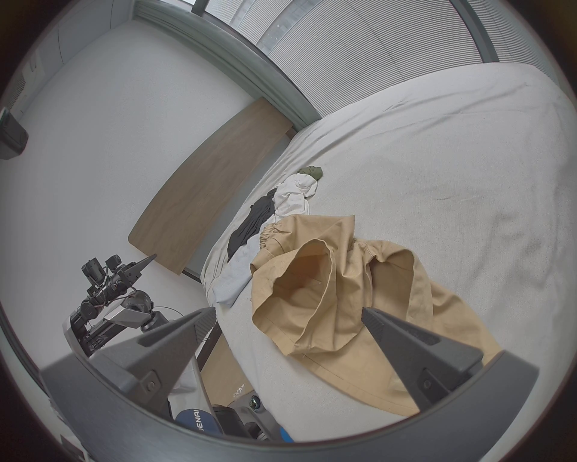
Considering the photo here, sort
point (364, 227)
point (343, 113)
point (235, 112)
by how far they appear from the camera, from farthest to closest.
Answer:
point (235, 112)
point (343, 113)
point (364, 227)

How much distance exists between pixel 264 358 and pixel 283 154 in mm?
1149

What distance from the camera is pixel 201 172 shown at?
2.906 feet

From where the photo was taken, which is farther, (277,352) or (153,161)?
(153,161)

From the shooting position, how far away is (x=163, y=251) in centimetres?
76.5

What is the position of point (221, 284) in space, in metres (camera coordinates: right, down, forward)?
(-0.229, 0.183, 0.492)

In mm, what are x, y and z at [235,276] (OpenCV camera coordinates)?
(-170, 148, 483)

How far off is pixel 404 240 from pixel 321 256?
14.1cm

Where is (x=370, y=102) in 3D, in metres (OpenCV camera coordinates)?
(0.455, -0.704, 0.637)

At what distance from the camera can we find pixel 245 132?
1036 millimetres

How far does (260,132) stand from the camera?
1099 mm

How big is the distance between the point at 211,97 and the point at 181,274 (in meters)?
1.362

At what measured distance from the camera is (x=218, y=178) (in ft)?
3.100

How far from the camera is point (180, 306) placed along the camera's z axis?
0.875 m

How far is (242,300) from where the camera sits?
416mm

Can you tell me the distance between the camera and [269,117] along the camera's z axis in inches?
44.73

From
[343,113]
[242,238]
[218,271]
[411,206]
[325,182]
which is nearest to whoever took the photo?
[411,206]

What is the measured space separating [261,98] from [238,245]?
131.8 centimetres

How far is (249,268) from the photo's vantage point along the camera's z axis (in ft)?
1.576

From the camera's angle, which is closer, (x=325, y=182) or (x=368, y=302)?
(x=368, y=302)

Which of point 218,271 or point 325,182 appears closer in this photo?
point 325,182

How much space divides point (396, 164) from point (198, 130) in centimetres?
121.0

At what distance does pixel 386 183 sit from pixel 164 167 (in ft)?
3.785
